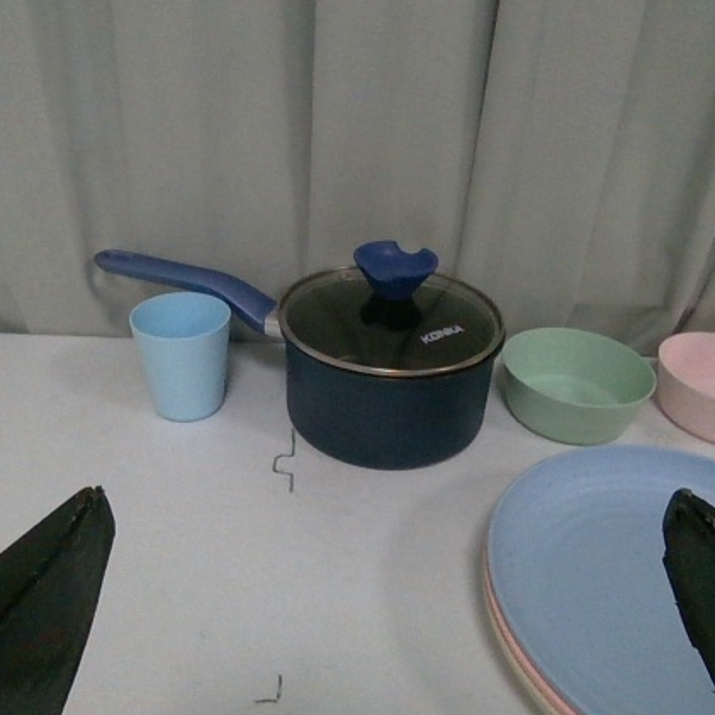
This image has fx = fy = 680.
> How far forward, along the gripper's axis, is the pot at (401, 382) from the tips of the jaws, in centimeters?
30.1
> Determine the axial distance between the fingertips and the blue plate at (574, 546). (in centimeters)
22.9
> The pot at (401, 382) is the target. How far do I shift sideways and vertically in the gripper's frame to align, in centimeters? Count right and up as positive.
[5.1, -17.3]
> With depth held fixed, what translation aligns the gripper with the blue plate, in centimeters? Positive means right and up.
[15.7, -24.9]
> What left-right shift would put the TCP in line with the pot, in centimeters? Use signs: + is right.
5.1
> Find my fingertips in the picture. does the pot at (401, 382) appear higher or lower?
higher
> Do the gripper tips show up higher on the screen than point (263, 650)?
yes
